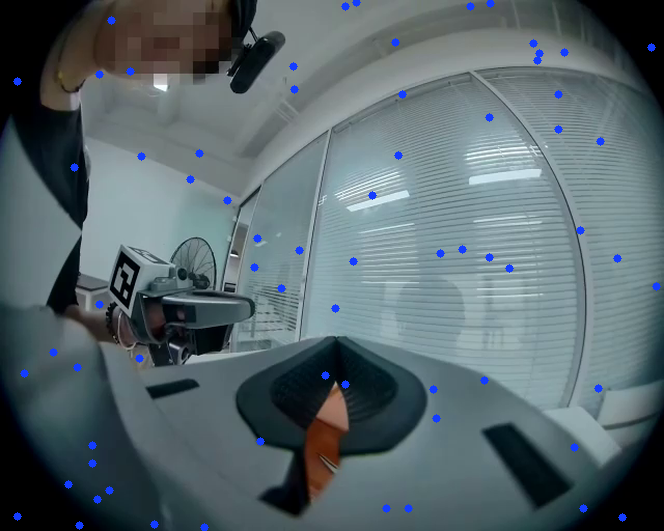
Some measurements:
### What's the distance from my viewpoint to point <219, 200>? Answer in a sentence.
The depth is 188.4 cm.

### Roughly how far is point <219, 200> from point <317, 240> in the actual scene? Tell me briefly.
Just about 211.7 cm.

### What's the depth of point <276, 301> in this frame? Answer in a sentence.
The depth is 90.4 cm.

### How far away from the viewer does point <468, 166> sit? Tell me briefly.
Close to 41.3 cm.

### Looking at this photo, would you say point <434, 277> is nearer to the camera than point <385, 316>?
Yes

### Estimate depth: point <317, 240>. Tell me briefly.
Maybe 80.7 cm.

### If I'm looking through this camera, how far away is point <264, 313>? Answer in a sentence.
That's 96.9 cm.

